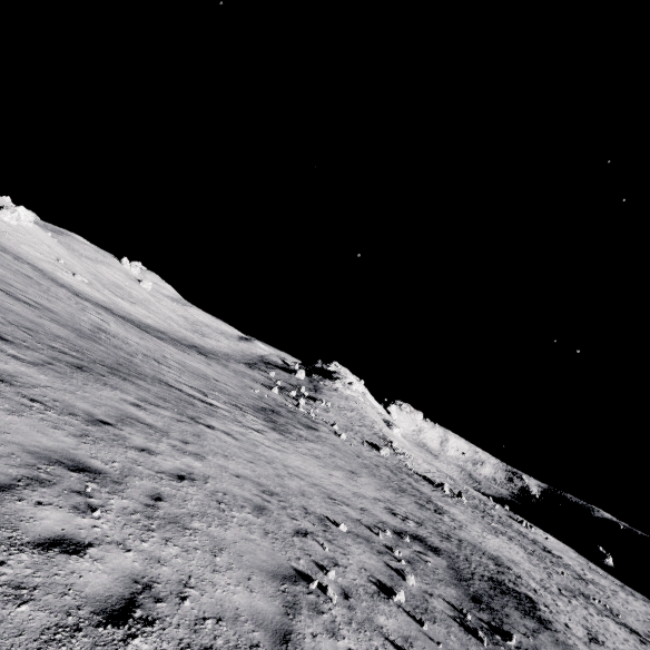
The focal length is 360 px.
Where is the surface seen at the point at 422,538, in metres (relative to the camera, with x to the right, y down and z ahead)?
(4.59, 10.09, 16.41)

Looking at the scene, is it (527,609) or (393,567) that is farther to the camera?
(527,609)

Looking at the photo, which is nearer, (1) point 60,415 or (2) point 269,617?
(2) point 269,617

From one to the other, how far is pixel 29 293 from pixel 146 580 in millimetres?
17712

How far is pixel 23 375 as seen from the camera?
25.8ft

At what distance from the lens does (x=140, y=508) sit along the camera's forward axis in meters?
5.67

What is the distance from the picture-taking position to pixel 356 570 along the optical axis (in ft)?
28.1

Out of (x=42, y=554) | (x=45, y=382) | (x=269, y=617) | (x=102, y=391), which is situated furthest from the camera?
(x=102, y=391)

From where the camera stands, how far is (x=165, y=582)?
14.4ft

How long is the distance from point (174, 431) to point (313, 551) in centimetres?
530

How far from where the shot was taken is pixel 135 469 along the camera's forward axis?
22.5 feet

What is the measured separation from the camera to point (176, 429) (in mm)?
10947

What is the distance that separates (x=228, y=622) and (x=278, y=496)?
625 centimetres

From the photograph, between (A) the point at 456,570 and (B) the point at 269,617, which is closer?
(B) the point at 269,617

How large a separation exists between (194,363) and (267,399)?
11.6 metres

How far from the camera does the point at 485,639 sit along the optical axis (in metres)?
8.54

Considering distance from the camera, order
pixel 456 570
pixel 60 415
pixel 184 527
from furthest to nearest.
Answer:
pixel 456 570 → pixel 60 415 → pixel 184 527

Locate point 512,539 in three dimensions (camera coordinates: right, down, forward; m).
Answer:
(22.38, 25.72, 41.33)

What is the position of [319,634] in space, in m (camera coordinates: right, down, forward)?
(-0.07, 4.65, 5.21)

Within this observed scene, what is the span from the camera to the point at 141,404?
11.2 m

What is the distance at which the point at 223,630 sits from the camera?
4184 millimetres

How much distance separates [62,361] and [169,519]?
724 centimetres

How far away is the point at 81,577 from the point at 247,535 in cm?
365
